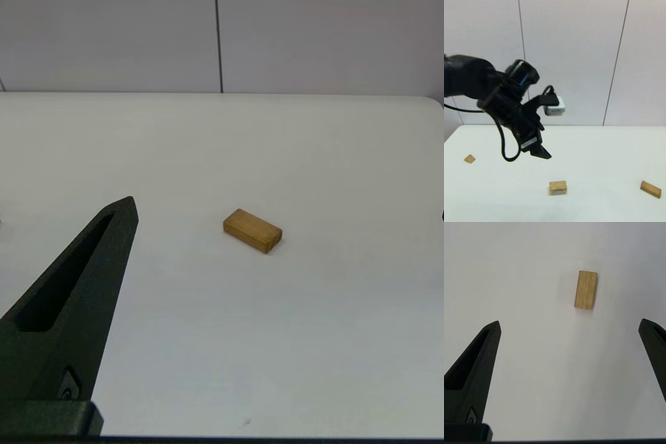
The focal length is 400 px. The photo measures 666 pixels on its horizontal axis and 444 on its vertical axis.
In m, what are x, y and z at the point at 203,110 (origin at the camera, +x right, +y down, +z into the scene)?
(-0.028, -0.179, 0.641)

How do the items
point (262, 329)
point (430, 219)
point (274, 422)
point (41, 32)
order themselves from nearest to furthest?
point (274, 422) → point (262, 329) → point (430, 219) → point (41, 32)

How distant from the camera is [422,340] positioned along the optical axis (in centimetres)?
30.5

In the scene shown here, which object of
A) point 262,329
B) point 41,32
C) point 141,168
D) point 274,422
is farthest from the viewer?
point 41,32

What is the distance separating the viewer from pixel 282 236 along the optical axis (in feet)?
1.337

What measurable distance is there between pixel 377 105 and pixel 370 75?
0.168 ft

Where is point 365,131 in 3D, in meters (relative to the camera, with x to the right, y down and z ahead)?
(0.210, -0.132, 0.564)

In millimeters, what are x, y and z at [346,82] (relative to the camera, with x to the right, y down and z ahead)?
(196, -220, 612)

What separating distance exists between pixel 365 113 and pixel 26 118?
53.0cm

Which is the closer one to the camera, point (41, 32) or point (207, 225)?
point (207, 225)

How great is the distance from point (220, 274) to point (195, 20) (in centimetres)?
39.8

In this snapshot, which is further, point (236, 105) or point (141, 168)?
point (236, 105)

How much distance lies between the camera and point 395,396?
0.898 ft

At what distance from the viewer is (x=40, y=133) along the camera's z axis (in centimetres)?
60.9

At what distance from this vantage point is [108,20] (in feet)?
1.939

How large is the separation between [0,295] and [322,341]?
11.31 inches

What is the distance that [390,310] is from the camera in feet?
1.077

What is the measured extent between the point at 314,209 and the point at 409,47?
1.078ft

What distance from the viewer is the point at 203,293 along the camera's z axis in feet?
1.175

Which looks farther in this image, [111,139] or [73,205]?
[111,139]

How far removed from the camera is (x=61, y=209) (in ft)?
1.518

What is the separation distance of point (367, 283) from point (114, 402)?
9.06 inches

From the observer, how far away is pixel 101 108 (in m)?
0.663
